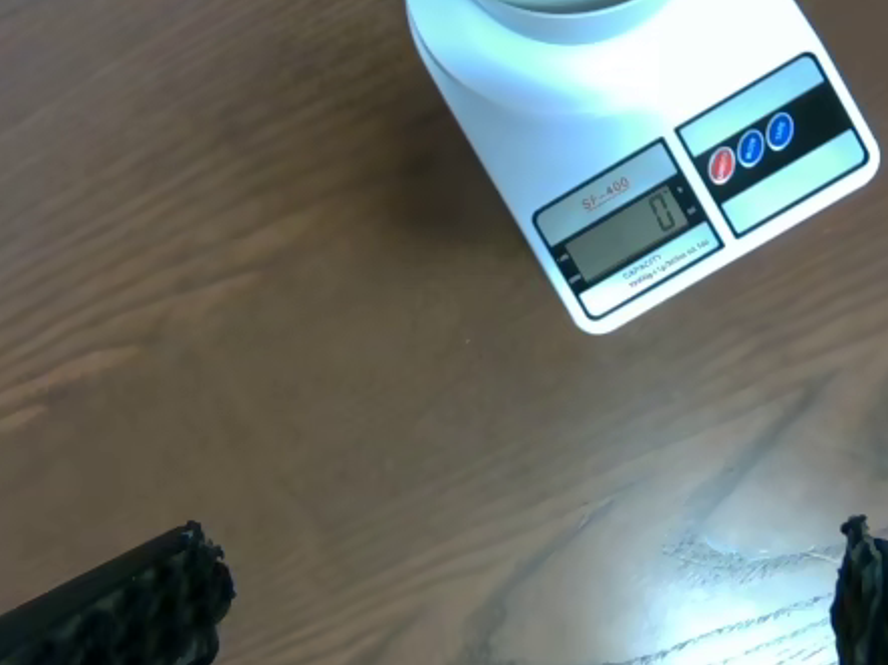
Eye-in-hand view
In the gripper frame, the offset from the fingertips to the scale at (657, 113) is 5.3 centimeters to the right, 3.8 centimeters up and 22.7 centimeters forward.
